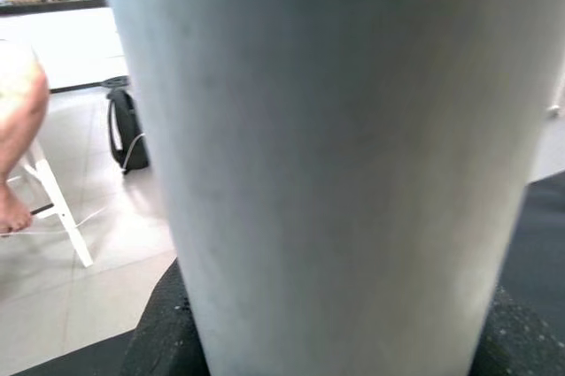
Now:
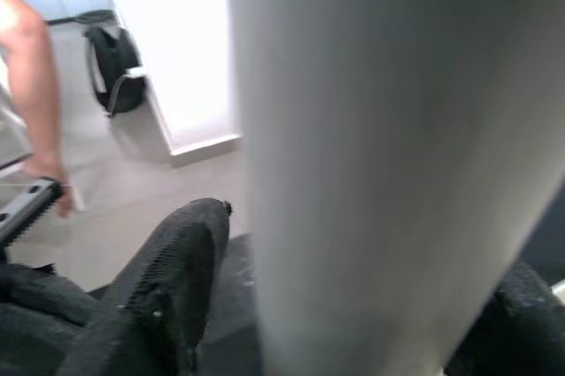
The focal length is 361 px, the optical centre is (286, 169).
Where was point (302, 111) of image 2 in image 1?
out of view
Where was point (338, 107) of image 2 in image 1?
out of view
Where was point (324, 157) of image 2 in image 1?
out of view
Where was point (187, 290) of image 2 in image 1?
on the gripper
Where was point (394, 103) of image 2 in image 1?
out of view
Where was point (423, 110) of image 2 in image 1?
out of view
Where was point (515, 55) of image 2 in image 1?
out of view
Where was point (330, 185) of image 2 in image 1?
out of view
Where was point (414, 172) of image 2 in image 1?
out of view
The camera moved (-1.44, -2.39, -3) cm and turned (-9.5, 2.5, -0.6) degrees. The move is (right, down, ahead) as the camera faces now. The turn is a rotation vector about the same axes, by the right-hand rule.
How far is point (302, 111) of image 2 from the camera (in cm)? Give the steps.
Match in image 1: out of view, so can't triangulate
Depth ≈ 4.7 cm
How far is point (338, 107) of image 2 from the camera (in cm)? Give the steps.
Match in image 1: out of view, so can't triangulate
Depth ≈ 4.5 cm
